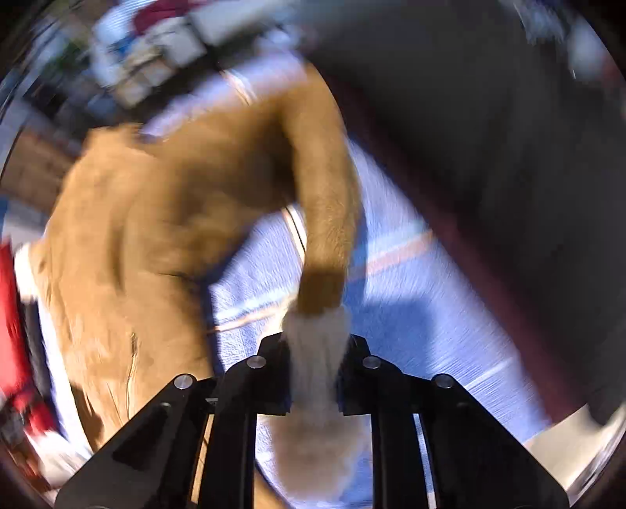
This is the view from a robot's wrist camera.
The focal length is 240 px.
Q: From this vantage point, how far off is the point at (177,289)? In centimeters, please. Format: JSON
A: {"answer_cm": 20.2}
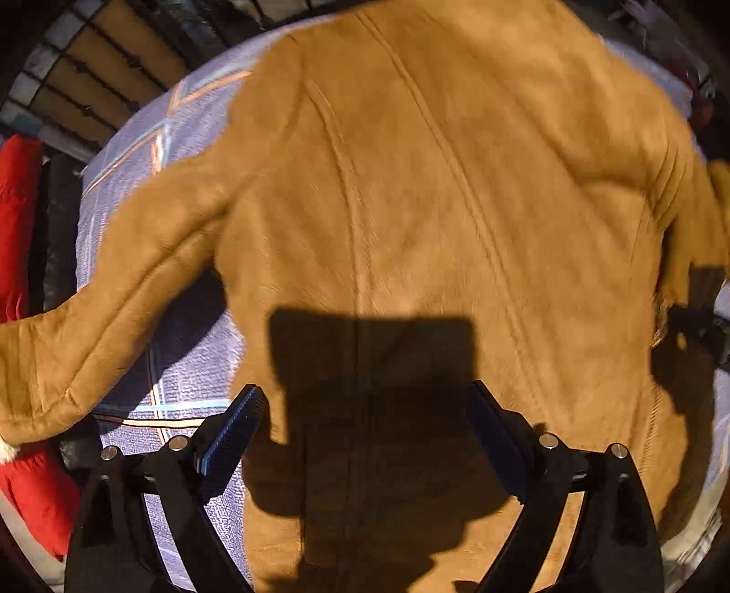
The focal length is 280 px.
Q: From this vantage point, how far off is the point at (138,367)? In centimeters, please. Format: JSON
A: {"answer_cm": 17.6}
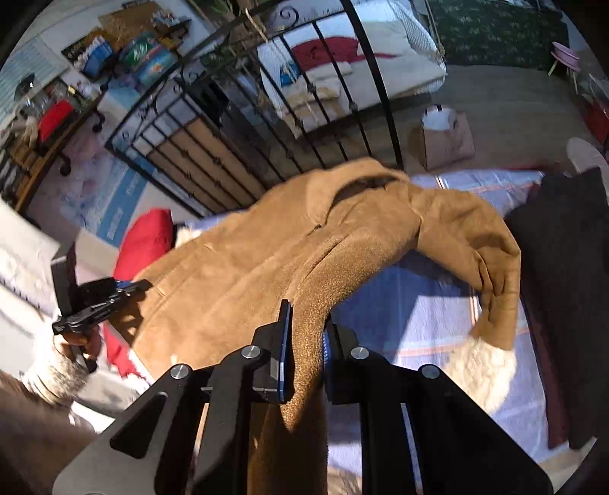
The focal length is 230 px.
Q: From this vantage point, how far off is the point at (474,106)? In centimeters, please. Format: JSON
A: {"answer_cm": 108.5}
